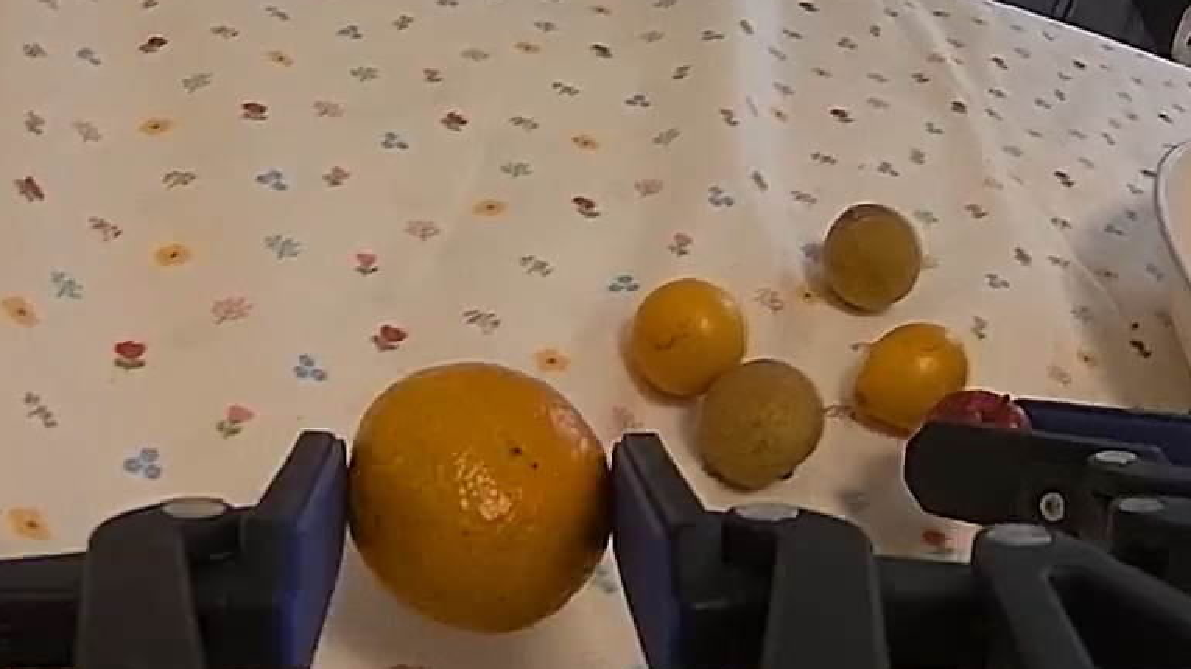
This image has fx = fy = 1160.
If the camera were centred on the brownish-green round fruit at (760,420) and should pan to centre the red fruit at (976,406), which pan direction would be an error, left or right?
left
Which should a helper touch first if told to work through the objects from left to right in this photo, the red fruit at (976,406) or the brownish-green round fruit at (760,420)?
the brownish-green round fruit
